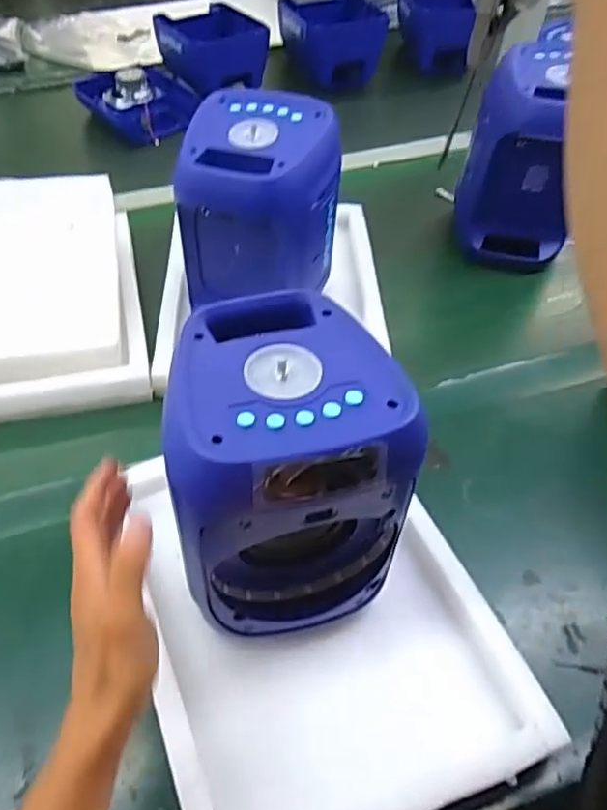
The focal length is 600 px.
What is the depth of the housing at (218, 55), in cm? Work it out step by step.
Edges: (155, 39), (270, 39)
True size ~ 24.7 cm
Size in pixels = 270 - 155 = 115 px
Depth = focal length * true size / size in pixels = 600 * 24.7 / 115 = 128.9 cm
